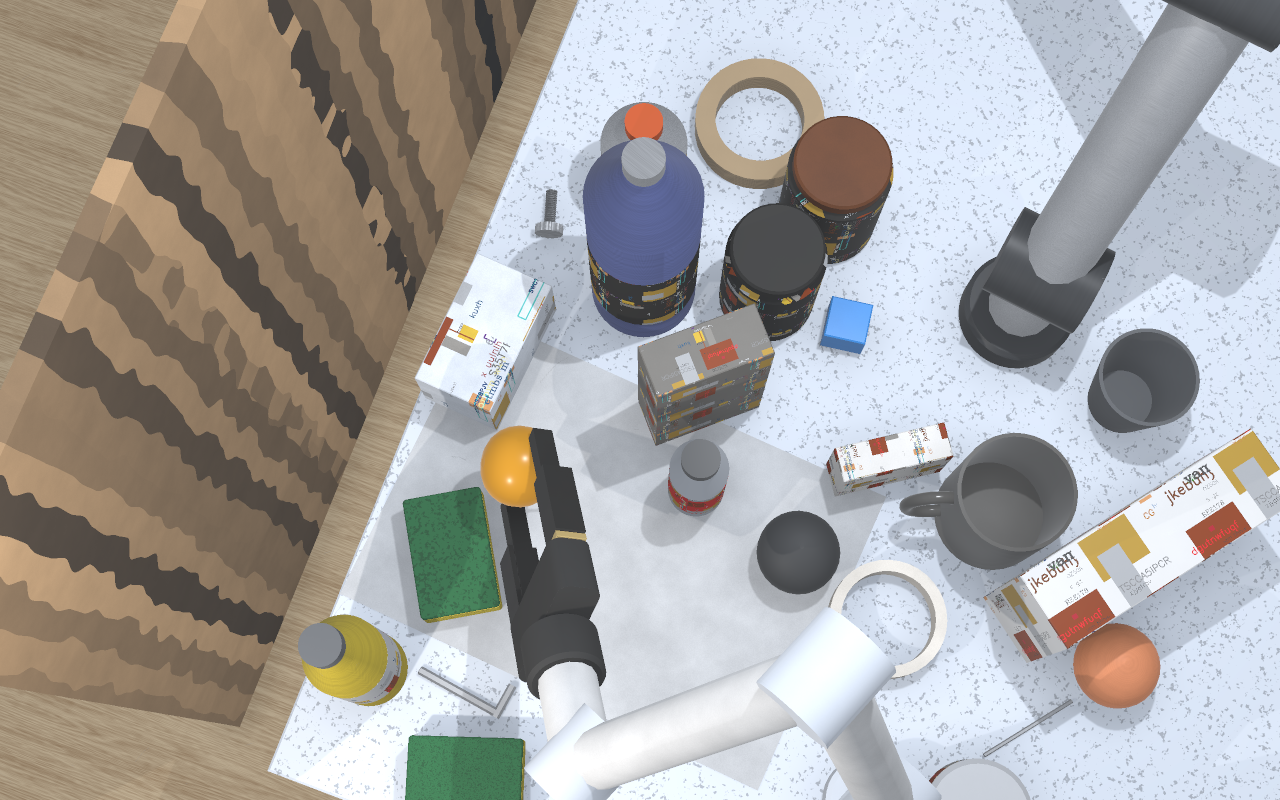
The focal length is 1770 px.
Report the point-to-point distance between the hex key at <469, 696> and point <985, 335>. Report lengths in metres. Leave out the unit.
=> 0.51
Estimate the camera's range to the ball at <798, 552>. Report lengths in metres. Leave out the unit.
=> 1.38
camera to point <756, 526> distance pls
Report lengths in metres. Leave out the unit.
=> 1.45
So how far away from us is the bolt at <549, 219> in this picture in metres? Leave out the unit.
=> 1.50
